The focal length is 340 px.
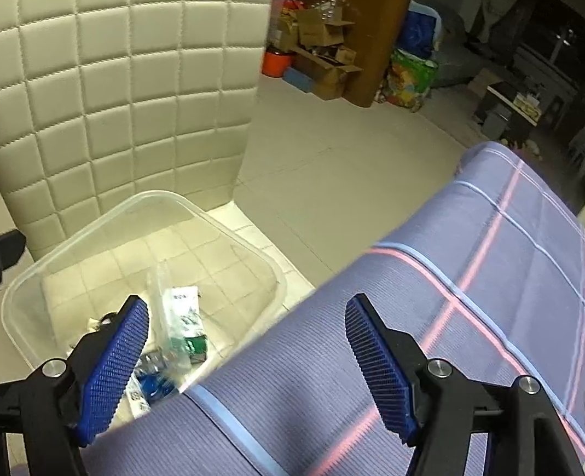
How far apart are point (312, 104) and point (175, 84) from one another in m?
1.755

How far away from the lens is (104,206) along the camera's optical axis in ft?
1.427

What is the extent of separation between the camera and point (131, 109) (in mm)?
361

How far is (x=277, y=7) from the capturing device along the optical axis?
5.657ft

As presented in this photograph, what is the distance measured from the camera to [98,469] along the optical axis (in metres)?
0.105

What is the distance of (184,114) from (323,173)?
1.188 meters

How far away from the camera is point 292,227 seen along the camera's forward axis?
1299mm

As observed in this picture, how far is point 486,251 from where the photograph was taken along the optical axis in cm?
26.8

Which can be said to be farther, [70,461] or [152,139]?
[152,139]

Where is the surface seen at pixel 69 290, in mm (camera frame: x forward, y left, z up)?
(387, 302, -77)

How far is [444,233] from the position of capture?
10.45 inches

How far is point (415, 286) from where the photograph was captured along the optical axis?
21.9cm

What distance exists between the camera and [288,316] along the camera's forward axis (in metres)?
0.205

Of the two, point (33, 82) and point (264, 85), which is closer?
point (33, 82)

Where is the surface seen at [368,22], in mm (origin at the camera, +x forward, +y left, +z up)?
(1792, -528, 1338)

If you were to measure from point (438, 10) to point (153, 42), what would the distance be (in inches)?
185.92

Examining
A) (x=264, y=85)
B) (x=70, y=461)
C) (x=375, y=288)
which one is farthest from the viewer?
(x=264, y=85)

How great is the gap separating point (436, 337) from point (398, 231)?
0.102m

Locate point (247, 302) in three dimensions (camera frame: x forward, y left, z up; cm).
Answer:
(45.7, 6.1, -8.9)

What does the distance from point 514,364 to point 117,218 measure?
0.422m

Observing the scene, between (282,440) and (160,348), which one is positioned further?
(160,348)

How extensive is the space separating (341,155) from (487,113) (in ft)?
6.601

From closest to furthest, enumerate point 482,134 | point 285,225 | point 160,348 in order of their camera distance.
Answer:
point 160,348 → point 285,225 → point 482,134
